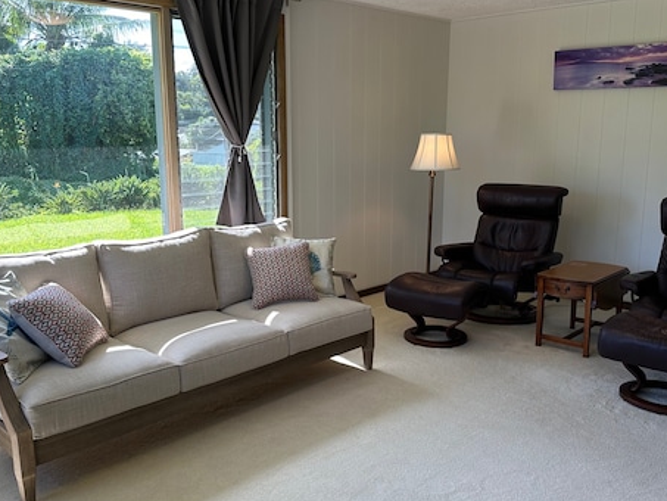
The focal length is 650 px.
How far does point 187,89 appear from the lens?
14.5 ft

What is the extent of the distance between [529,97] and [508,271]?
1759 millimetres

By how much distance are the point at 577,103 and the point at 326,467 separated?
13.3 feet

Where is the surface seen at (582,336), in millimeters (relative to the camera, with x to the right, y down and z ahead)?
(1818, 630, 4749)

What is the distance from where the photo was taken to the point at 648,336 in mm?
3456

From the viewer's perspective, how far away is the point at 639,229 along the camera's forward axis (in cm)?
534

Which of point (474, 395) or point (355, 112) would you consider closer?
point (474, 395)

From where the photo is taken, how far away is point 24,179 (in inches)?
147

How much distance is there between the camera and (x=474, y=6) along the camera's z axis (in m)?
5.51

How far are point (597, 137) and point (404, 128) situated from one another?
1653 millimetres

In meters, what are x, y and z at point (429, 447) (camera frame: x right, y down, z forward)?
(0.46, 0.94, 3.11)

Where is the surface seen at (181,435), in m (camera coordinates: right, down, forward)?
(-0.75, 0.92, 3.23)

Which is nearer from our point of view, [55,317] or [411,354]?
[55,317]

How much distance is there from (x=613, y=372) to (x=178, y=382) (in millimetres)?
2685

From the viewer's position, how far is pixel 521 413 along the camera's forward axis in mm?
3485

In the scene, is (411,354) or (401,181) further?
(401,181)

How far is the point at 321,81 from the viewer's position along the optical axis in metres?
5.20

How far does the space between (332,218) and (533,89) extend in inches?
85.4

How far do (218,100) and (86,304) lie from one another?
1.72m

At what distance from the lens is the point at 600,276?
177 inches

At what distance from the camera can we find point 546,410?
3522 millimetres

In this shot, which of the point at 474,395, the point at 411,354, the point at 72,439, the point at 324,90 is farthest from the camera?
the point at 324,90

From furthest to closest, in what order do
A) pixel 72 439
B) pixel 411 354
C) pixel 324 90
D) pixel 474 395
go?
pixel 324 90 > pixel 411 354 > pixel 474 395 > pixel 72 439
